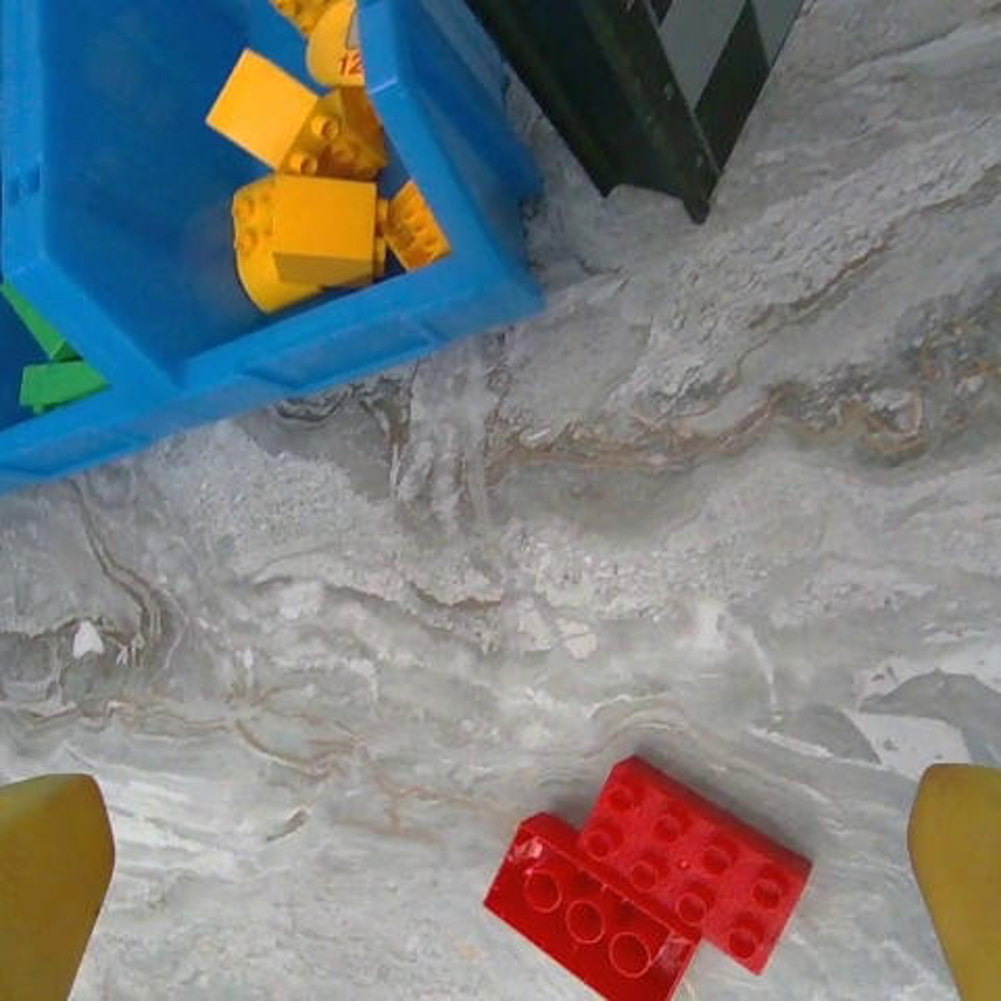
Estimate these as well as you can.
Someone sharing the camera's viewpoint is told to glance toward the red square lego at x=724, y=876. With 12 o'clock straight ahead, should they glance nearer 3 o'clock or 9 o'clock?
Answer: 3 o'clock
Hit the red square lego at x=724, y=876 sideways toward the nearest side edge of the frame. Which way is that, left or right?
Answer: Right
